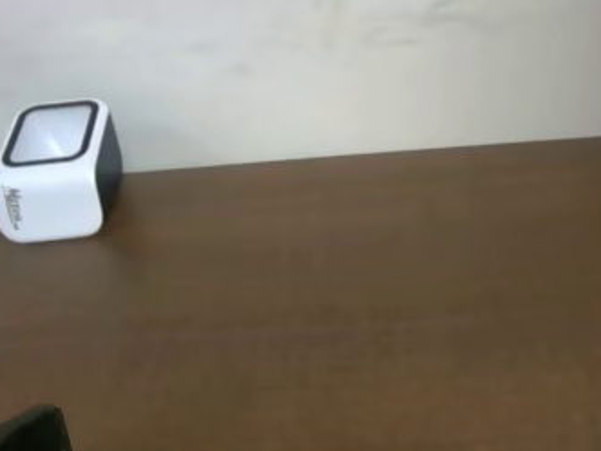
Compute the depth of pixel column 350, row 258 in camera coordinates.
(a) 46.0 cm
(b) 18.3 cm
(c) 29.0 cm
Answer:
a
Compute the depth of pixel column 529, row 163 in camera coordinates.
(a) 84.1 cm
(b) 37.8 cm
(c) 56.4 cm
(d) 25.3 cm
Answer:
c
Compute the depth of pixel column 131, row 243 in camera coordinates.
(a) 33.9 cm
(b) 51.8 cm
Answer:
b
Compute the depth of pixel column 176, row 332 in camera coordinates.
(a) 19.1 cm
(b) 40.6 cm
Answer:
b
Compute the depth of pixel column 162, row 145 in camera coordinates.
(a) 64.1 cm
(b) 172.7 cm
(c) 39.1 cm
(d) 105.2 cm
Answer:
a
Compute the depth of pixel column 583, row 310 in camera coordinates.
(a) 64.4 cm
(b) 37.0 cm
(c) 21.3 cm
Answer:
b
